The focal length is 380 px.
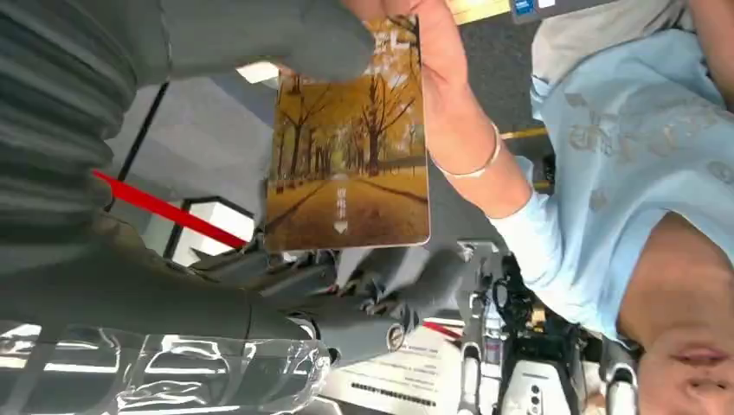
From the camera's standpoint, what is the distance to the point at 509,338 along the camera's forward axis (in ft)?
5.799

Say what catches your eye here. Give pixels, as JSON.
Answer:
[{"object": "autumn-avenue card", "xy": [350, 143]}]

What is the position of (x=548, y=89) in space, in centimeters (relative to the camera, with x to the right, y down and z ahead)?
(36.2, -24.2, 74.5)

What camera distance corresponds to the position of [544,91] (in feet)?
2.489

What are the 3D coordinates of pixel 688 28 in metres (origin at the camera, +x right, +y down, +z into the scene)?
(0.514, -0.291, 0.595)

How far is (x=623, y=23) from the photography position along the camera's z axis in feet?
1.929

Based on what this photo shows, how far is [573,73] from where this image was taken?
67.4cm

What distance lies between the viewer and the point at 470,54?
59.11 inches

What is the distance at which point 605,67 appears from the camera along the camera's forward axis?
0.638 m

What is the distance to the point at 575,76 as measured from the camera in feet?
2.190

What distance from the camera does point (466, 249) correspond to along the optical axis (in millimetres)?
3748
